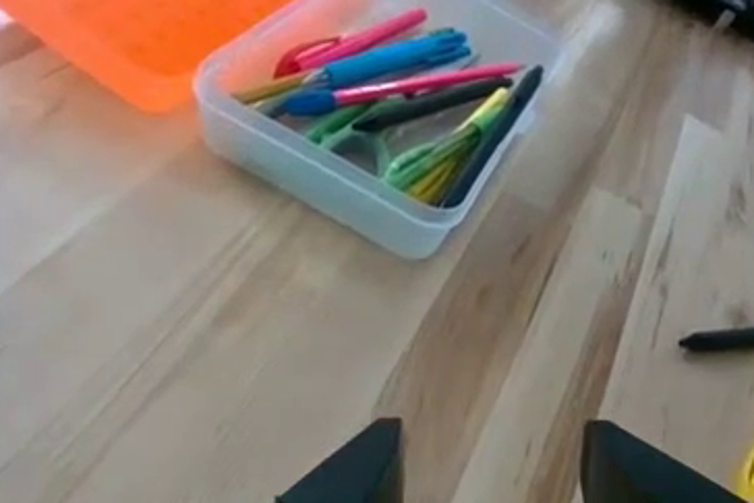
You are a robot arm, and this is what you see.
pointing line of jaws within 30 millimetres of the black pen near (527,87)
Options: No | Yes
Answer: No
How far up or down in the gripper frame must the TCP shift to be aligned with the orange lid?
Options: down 92 millimetres | up 92 millimetres
Answer: up 92 millimetres
Does the orange lid sit on the left-hand side of the gripper in this picture?
Options: Yes | No
Answer: Yes
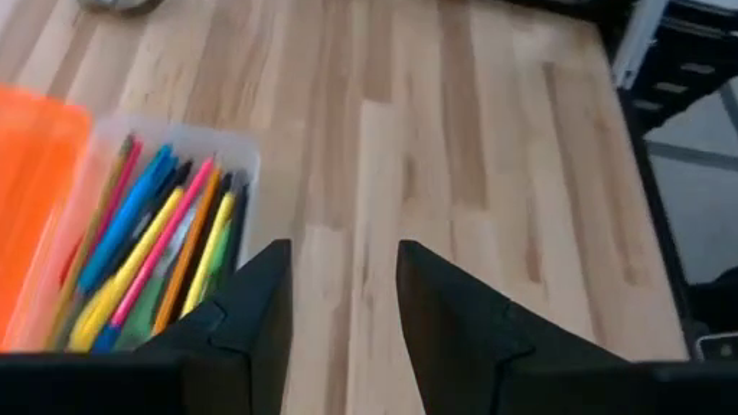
How far up or down in the gripper frame must the TCP shift to be aligned with the pink pen near (121,314)?
Options: down 138 millimetres | up 138 millimetres
Answer: down 138 millimetres
Does the orange pencil near (195,235) sit on the left-hand side of the gripper in this picture?
Options: No | Yes
Answer: Yes
